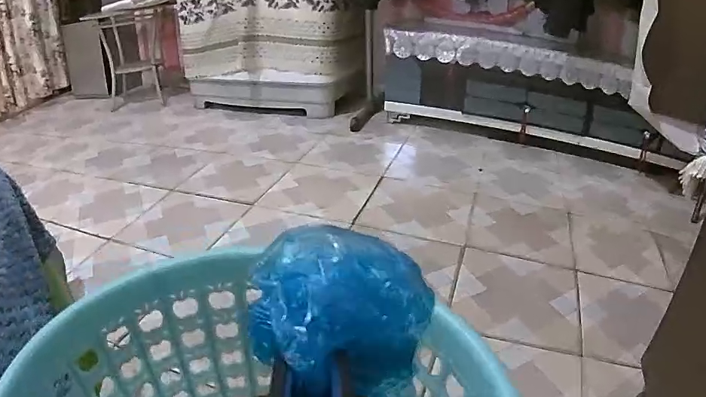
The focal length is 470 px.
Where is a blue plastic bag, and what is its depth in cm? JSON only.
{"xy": [337, 289], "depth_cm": 12.3}
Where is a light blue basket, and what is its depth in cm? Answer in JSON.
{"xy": [132, 374], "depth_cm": 26.5}
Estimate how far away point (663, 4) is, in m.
0.993
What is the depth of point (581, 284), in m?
0.996
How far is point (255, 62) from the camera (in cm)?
190.0
